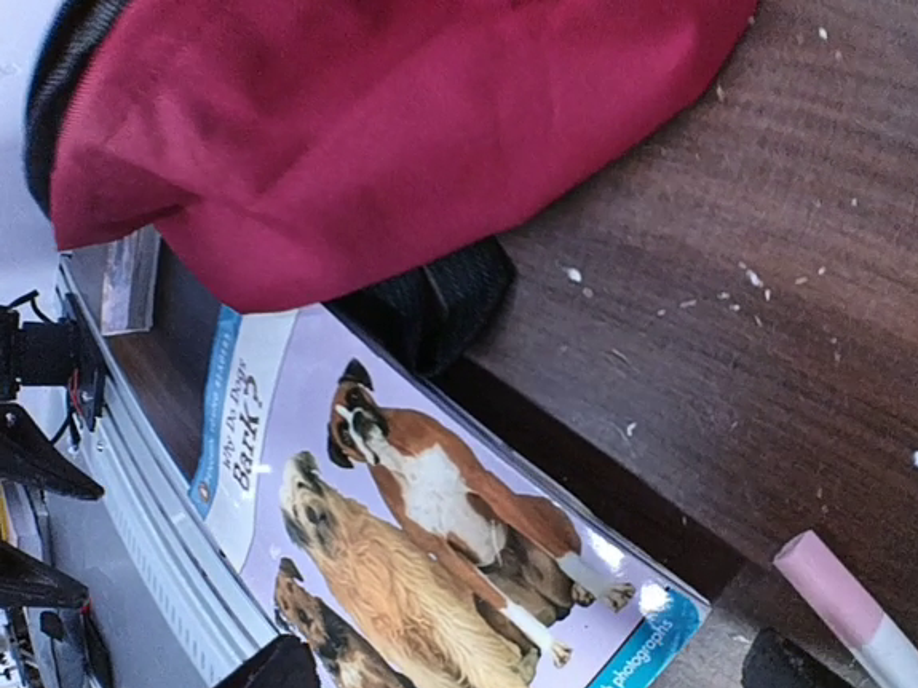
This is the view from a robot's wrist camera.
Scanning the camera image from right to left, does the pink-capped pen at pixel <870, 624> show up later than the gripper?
No.

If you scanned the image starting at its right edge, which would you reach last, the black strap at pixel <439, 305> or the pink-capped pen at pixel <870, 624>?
The black strap.

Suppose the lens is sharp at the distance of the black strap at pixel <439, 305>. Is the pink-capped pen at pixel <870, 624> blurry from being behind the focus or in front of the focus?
In front of the focus.

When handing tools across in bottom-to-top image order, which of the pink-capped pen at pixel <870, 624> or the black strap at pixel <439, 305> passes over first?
The pink-capped pen.

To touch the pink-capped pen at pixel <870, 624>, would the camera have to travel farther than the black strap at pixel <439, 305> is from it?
No.

